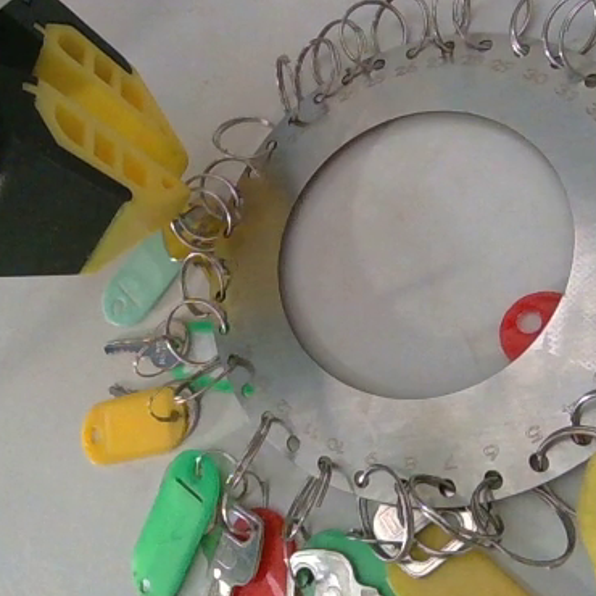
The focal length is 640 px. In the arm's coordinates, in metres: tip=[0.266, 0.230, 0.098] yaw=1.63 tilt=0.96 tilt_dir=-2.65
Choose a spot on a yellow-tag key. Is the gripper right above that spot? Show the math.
Yellow-tag key: at (142, 424)
Spot straight below the gripper: (438, 487)
Gap right in the image: about -0.099 m
Gap up in the image: about 0.021 m
Image right, in the arm's axes = (cos(yaw), sin(yaw)) = (cos(1.63), sin(1.63)) = (-0.059, 0.998)
Image up, in the arm's axes = (-sin(yaw), cos(yaw)) = (-0.998, -0.059)
Move = gap right * image right + gap up * image up = -0.099 * (-0.059, 0.998) + 0.021 * (-0.998, -0.059) = (-0.015, -0.100) m
New position = tip + move = (0.266, 0.230) + (-0.015, -0.100) = (0.251, 0.130) m
Length of the move = sqrt((-0.015)^2 + (-0.100)^2) = 0.101 m
Lined up (within 0.02 m)? 0.101 >= 0.02, so no
